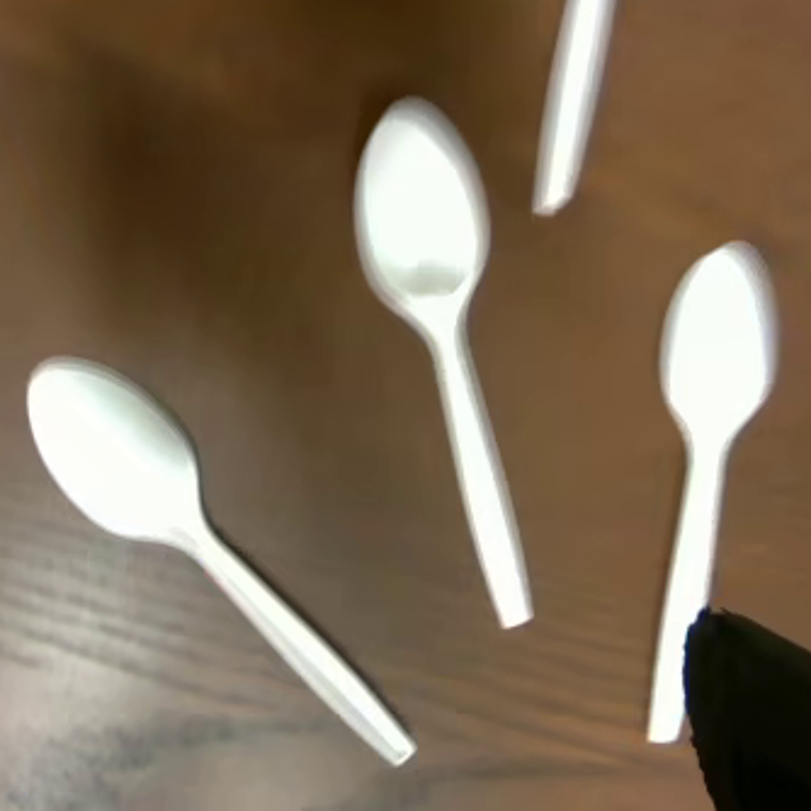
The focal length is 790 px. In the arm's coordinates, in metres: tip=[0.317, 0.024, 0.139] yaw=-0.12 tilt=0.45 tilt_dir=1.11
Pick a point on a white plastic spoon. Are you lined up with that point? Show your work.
White plastic spoon: at (719, 333)
Spot straight below the gripper: (224, 466)
Offset right in the image ≈ 0.165 m
Offset up in the image ≈ 0.043 m
Image right, in the arm's axes = (cos(yaw), sin(yaw)) = (cos(-0.12), sin(-0.12)) = (0.993, -0.120)
Image up, in the arm's axes = (-sin(yaw), cos(yaw)) = (0.120, 0.993)
Move = offset right × image right + offset up × image up = 0.165 × (0.993, -0.120) + 0.043 × (0.120, 0.993) = (0.169, 0.023) m
New position = tip + move = (0.317, 0.024) + (0.169, 0.023) = (0.486, 0.047) m
Length of the move = √(0.169² + 0.023²) = 0.171 m
Lined up (within 0.02 m)? 0.171 ≥ 0.02, so no
